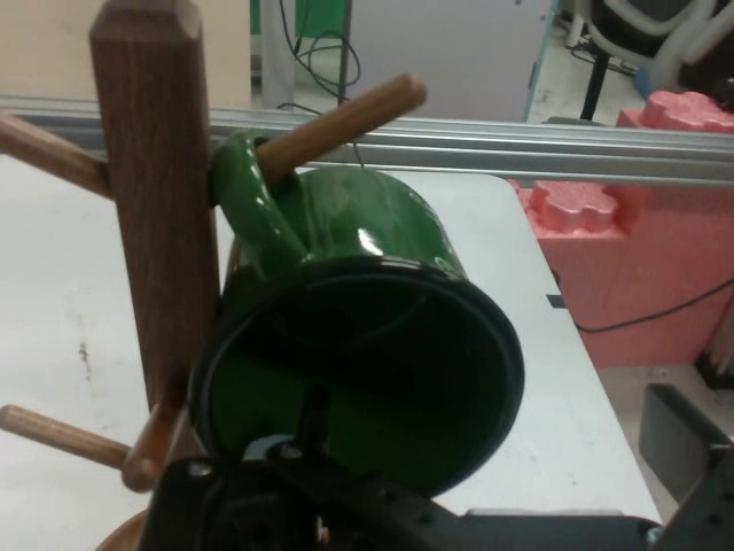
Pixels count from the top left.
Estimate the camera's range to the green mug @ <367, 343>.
Somewhere near 25 centimeters.

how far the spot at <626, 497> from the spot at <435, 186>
I get 39 centimeters.

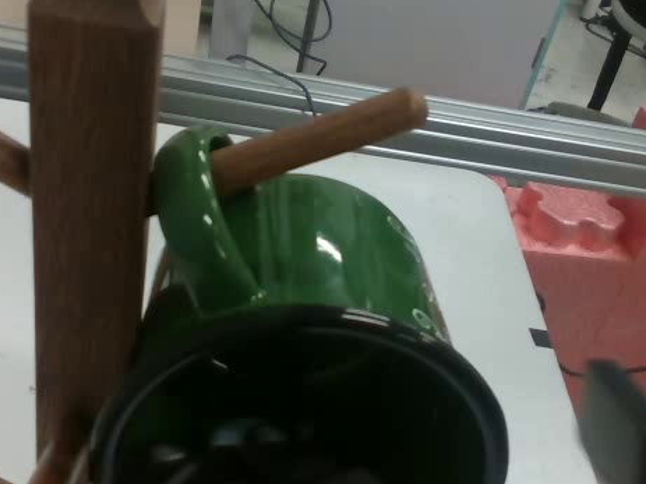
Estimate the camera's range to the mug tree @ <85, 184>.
Somewhere near 17 centimeters.

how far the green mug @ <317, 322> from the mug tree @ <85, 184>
I get 5 centimeters.

